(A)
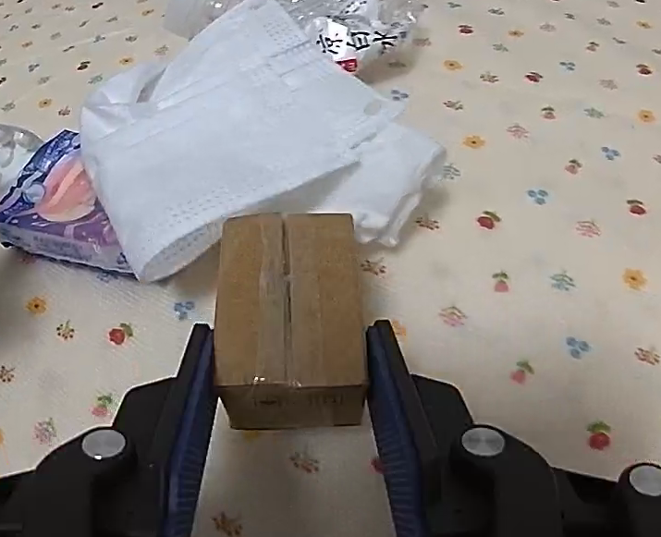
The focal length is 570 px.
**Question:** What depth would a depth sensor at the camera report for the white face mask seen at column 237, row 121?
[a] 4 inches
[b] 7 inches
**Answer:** [b] 7 inches

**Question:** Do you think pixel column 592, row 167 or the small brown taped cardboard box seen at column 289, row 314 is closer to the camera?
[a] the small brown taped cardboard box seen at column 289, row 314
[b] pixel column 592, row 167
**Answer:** [a] the small brown taped cardboard box seen at column 289, row 314

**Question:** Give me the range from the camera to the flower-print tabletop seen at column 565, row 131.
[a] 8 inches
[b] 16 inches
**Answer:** [a] 8 inches

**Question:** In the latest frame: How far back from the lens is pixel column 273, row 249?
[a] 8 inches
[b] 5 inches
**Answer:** [b] 5 inches

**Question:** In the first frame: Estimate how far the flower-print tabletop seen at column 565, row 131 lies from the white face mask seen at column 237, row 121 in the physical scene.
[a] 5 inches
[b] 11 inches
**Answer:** [a] 5 inches

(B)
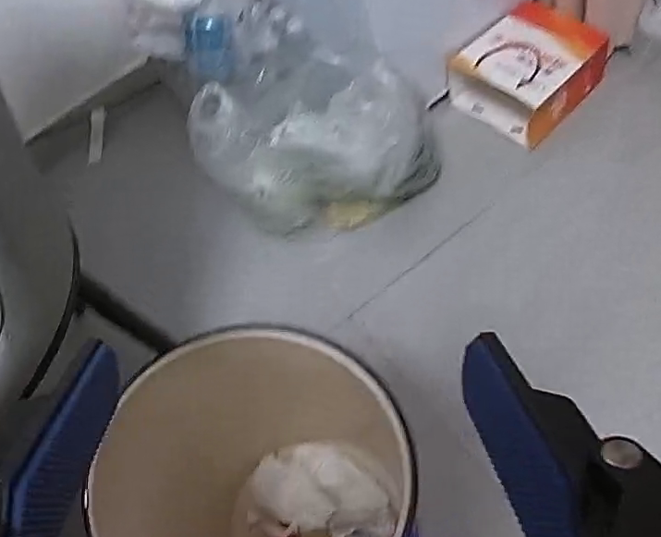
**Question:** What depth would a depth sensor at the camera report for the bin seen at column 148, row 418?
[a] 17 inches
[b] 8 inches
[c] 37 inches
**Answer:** [a] 17 inches

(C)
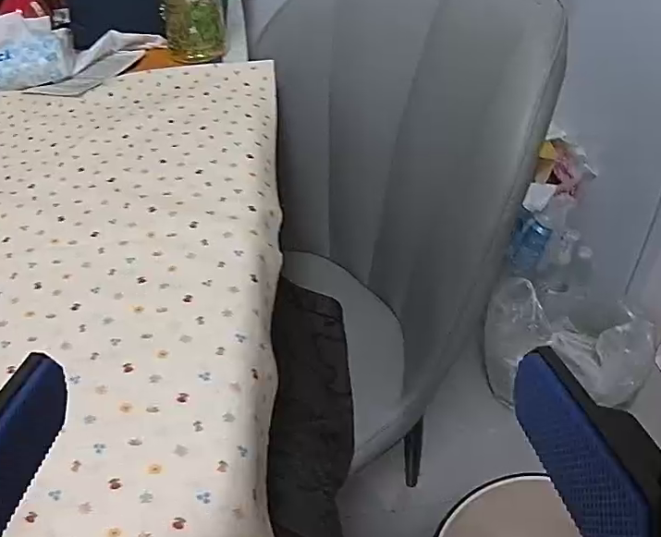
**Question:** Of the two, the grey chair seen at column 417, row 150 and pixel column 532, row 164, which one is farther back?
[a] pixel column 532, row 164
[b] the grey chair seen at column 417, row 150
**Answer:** [b] the grey chair seen at column 417, row 150

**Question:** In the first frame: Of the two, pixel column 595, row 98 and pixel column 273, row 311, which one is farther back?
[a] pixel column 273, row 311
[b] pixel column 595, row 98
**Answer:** [b] pixel column 595, row 98

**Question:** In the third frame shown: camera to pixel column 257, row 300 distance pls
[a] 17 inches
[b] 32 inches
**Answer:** [a] 17 inches

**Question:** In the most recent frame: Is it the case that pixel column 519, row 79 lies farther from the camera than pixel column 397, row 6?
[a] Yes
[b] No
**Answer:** [b] No

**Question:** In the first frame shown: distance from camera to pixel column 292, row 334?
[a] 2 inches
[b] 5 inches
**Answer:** [b] 5 inches

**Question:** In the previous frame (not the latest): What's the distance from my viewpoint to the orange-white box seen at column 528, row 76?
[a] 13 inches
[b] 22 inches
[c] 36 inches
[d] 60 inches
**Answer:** [c] 36 inches

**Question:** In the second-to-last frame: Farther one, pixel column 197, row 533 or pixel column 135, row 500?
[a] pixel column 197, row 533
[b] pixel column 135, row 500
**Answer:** [a] pixel column 197, row 533

